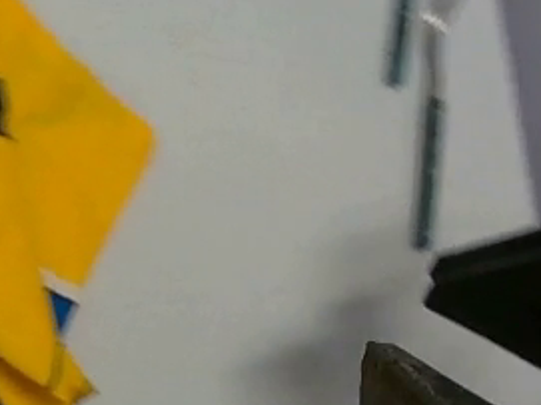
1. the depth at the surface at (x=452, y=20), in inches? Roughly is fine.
26 in
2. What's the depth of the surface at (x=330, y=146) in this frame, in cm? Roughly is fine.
51 cm
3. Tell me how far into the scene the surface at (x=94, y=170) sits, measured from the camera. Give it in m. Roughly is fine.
0.36 m
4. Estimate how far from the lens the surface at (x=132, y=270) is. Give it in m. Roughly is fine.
0.37 m
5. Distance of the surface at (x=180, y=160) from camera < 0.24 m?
Nope
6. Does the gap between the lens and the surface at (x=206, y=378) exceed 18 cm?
Yep
